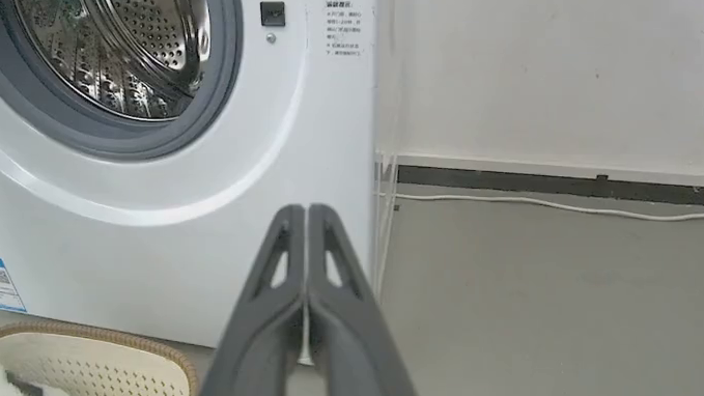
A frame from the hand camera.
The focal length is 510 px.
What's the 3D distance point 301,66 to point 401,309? Approximately 460 mm
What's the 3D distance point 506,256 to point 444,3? Approximately 455 mm
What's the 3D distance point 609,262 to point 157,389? Approximately 760 mm
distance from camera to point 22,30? Approximately 596 mm
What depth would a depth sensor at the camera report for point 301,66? Approximately 492 mm
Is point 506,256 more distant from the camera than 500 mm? Yes
